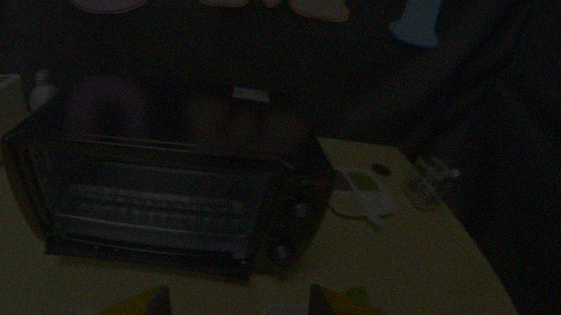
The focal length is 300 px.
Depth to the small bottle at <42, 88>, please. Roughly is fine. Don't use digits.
Fifteen inches.
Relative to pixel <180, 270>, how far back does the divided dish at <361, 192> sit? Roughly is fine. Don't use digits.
Nine inches.
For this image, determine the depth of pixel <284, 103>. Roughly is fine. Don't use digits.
Sixteen inches.
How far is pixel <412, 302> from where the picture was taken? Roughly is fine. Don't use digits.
Thirteen inches.
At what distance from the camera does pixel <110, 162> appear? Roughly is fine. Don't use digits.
Seventeen inches.
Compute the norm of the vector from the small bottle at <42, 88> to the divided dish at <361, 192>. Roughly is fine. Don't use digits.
Twenty-five inches.
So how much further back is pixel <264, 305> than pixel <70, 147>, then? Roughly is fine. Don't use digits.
Four inches.
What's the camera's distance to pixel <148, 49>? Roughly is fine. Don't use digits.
Twenty-four inches.
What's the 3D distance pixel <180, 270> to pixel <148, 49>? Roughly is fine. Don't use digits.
Twenty-two inches.
